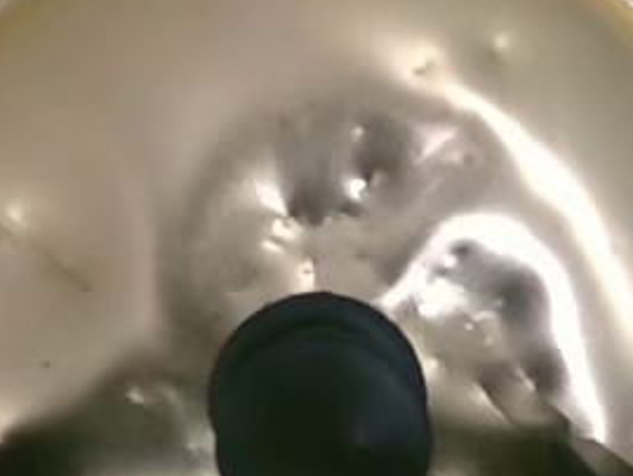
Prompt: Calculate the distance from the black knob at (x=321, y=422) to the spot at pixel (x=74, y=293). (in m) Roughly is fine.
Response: Approximately 0.04 metres.

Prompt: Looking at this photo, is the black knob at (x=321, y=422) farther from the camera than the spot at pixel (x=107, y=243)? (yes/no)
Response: no

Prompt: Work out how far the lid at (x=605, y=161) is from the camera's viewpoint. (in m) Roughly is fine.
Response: It's roughly 0.12 metres from the lens.

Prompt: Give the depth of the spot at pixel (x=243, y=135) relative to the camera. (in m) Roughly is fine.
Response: The camera is 0.12 metres from the spot at pixel (x=243, y=135).

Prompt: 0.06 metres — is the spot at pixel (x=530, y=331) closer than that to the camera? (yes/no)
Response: no

